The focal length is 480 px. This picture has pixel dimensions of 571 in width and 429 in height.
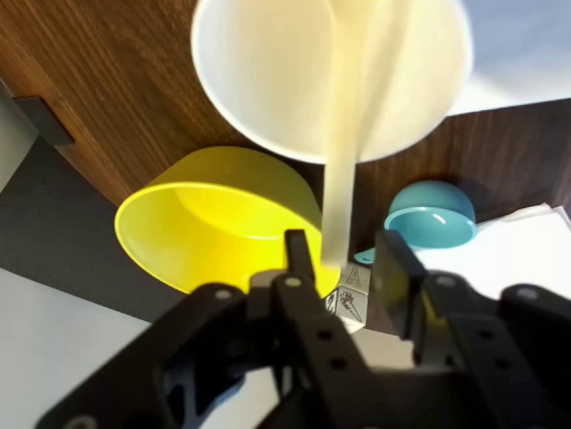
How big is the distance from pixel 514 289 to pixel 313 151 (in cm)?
8.9

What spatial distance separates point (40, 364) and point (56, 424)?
1500mm

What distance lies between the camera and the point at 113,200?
1.492 ft

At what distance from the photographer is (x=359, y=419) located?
73 millimetres

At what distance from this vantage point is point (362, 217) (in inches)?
15.99

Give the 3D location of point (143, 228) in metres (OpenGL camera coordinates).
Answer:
(-0.117, -0.012, -0.387)

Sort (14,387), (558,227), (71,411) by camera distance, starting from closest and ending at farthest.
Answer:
(71,411) → (558,227) → (14,387)

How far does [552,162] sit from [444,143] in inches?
2.77

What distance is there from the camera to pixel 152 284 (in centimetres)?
136.9

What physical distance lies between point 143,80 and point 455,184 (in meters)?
0.235

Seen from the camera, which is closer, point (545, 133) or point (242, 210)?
point (545, 133)

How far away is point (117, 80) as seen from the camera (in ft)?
1.076

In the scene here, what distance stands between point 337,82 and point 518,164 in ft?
0.699

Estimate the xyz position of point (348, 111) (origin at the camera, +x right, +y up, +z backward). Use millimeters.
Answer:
(22, 37, -171)

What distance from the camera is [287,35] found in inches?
6.83

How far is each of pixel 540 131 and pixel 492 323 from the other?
0.246 metres

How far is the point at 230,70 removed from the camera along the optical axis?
17.0 centimetres

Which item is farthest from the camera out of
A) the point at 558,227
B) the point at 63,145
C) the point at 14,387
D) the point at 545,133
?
the point at 14,387

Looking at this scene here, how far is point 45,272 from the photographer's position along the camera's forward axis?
1.397 m

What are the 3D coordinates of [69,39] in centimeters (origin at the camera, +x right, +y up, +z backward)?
(-14.2, 11.5, -30.5)

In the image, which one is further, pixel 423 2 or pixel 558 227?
pixel 558 227

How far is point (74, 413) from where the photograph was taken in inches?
3.15

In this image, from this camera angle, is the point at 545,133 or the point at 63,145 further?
the point at 63,145
